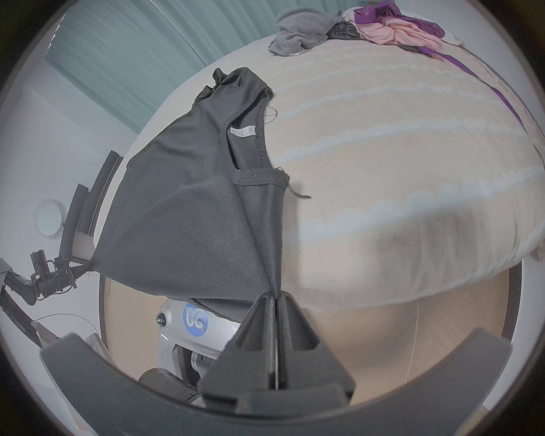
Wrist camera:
**Question:** From where this photo was taken, how far away is the surface at (182,283)?
**Answer:** 138 mm

**Question:** Measure how far the surface at (182,283) and the surface at (200,106) are from each other.
**Answer:** 357 mm

**Question:** am i right that the surface at (200,106) is further from camera than the surface at (338,184)
**Answer:** yes

**Question:** How far off is the surface at (248,104) from whoever took this picture?
**Answer:** 182 mm

**Question:** Judging from the image, how far is the surface at (248,104) from the surface at (383,154)?
**Answer:** 191 mm

**Question:** Q: distance between the surface at (238,270) and the surface at (338,184)?
**Answer:** 103 mm

**Question:** what depth is the surface at (383,154) at
**Answer:** 97 mm

**Question:** How far from the camera would you say the surface at (272,232) is?
**Answer:** 105 mm

